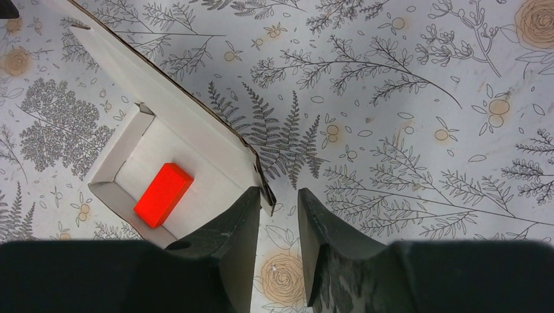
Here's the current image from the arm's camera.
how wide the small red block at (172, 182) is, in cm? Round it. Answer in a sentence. The small red block at (172, 182) is approximately 3 centimeters in width.
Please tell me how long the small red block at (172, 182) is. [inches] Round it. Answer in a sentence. Judging from the image, the small red block at (172, 182) is about 2 inches long.
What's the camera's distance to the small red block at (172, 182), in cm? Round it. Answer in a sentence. The small red block at (172, 182) is at a depth of 23 centimeters.
